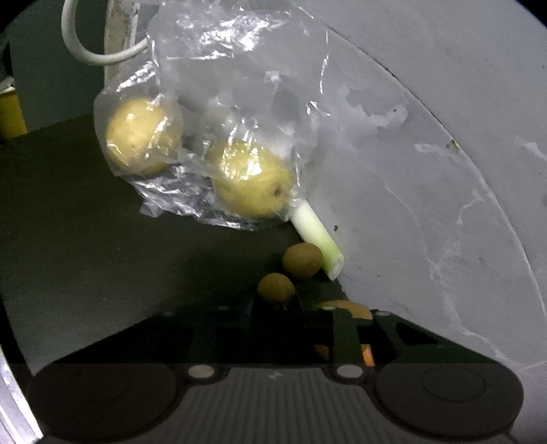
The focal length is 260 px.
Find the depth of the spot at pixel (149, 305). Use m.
0.141 m
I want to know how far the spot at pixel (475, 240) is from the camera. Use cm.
10.6 cm
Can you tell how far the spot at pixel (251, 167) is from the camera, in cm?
15.6 cm
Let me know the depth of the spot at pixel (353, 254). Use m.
0.186 m
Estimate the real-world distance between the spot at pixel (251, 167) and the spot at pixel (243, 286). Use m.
0.079 m
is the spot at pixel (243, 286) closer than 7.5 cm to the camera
nope
